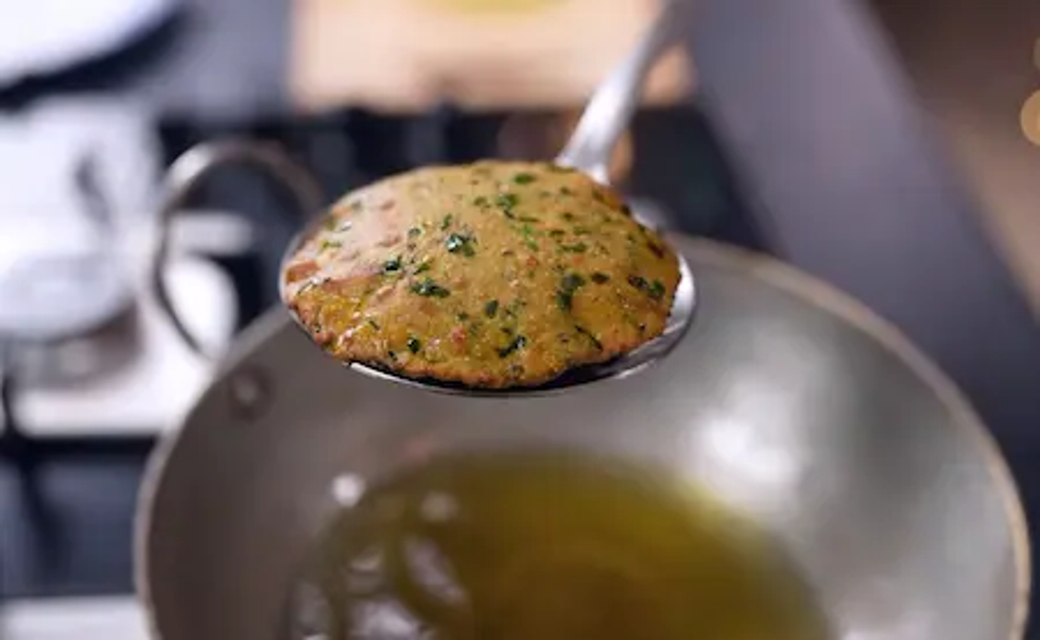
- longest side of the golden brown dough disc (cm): 10.3
